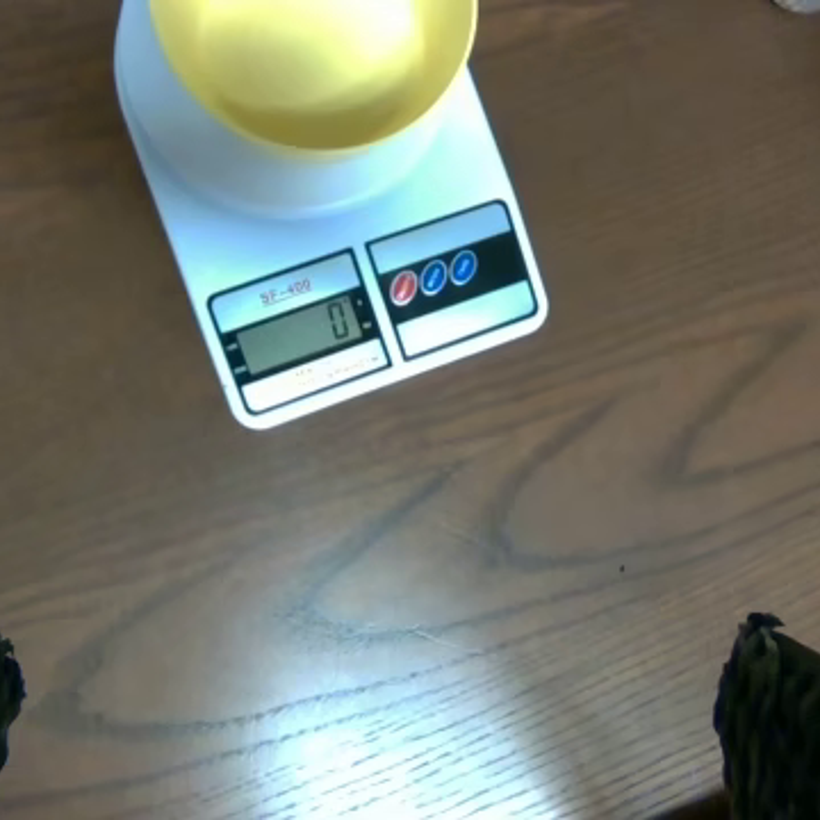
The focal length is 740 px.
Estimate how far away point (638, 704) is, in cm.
35.6
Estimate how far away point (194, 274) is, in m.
0.316
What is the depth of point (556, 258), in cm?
36.0
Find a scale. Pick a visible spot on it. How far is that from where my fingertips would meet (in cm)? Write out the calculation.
Where the fingertips would meet: pixel (367, 672), depth ~ 9.5 cm
Scale: pixel (356, 260), depth ~ 32.6 cm
Ahead = object depth - fingertip depth = 32.6 - 9.5 = 23.1 cm
Right of the fingertips ~ -0.7 cm
Down from the fingertips ~ -9.9 cm
Total distance = sqrt(ahead**2 + right**2 + down**2) = sqrt(23.1**2 + (-0.7)**2 + (-9.9)**2) = 25.1 cm
